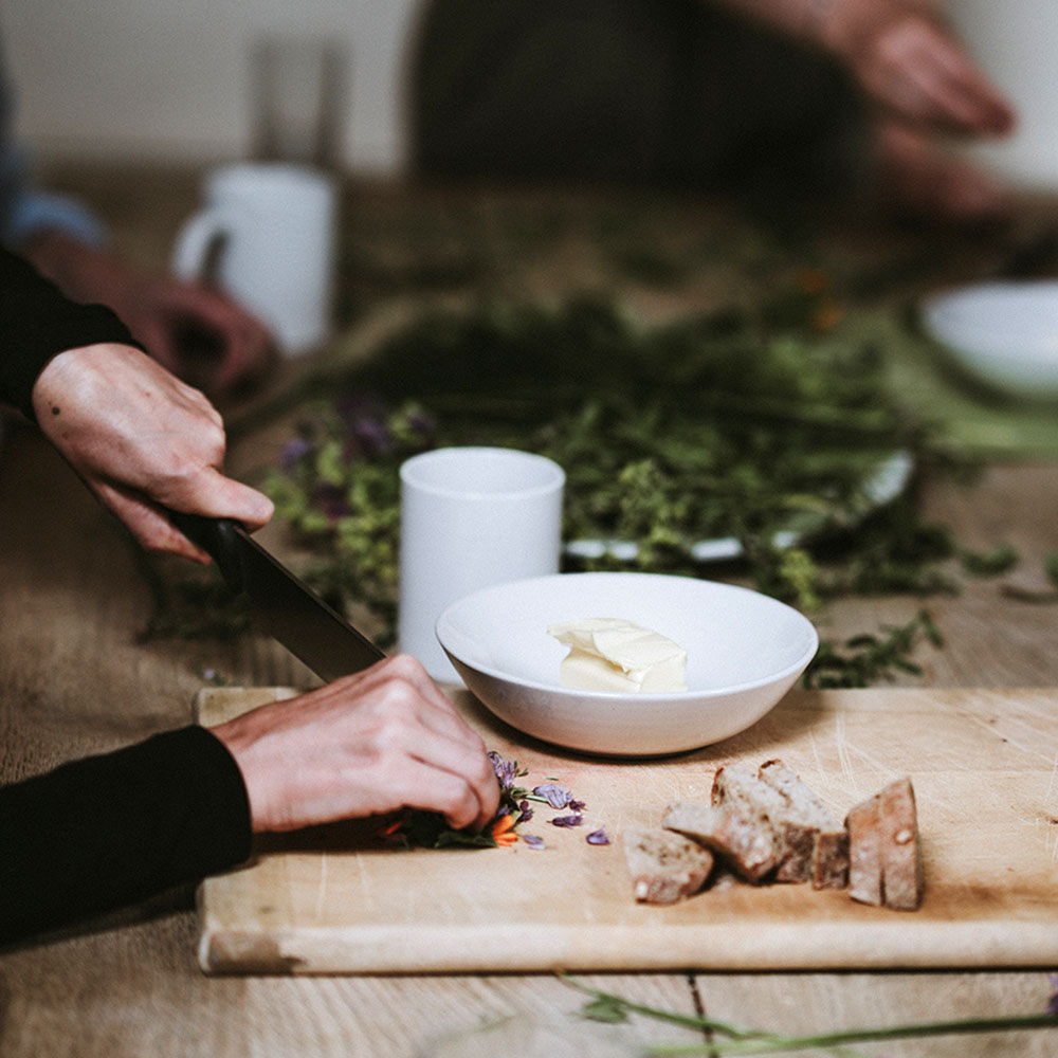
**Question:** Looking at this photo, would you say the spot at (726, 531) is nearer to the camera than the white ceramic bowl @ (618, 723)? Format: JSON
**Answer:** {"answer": false}

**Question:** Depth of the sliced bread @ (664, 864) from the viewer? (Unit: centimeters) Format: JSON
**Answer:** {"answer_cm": 77.4}

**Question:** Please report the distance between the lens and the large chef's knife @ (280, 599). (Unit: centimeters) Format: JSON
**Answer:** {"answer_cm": 86.3}

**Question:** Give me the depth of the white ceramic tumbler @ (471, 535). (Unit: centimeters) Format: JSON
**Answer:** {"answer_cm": 93.8}

